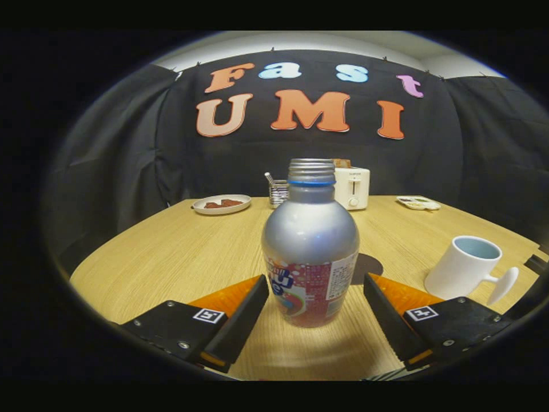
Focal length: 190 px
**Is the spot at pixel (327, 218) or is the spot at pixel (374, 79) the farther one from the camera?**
The spot at pixel (374, 79).

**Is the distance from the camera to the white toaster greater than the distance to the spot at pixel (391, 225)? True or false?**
True.

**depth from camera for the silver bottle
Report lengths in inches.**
3.9 in.

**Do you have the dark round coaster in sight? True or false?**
True.

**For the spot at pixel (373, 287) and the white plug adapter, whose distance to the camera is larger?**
No white plug adapter in this image.

